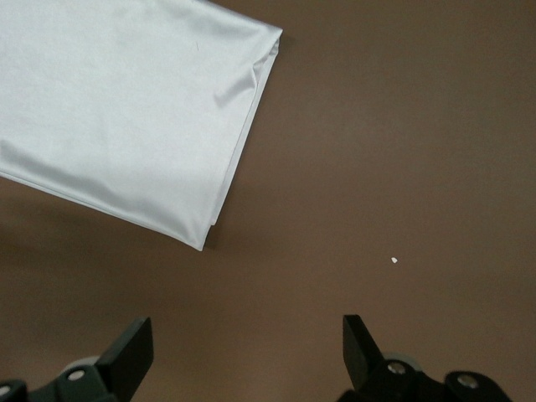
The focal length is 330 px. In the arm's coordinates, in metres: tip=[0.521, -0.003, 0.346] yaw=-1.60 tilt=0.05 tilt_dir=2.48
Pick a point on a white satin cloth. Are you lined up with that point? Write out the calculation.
White satin cloth: pixel (129, 96)
Where the gripper would land: (266, 206)
Offset right in the picture ~ -0.204 m
Offset up in the picture ~ 0.170 m
Picture right, in the arm's axes = (cos(yaw), sin(yaw)) = (cos(-1.60), sin(-1.60)) = (-0.029, -1.000)
Picture up, in the arm's axes = (-sin(yaw), cos(yaw)) = (1.000, -0.029)
Move = offset right * picture right + offset up * picture up = -0.204 * (-0.029, -1.000) + 0.170 * (1.000, -0.029) = (0.176, 0.199) m
Target = tip + move = (0.521, -0.003) + (0.176, 0.199) = (0.697, 0.196) m
Distance to move = sqrt(0.176**2 + 0.199**2) = 0.266 m
Lined up (within 0.02 m)? 0.266 >= 0.02, so no
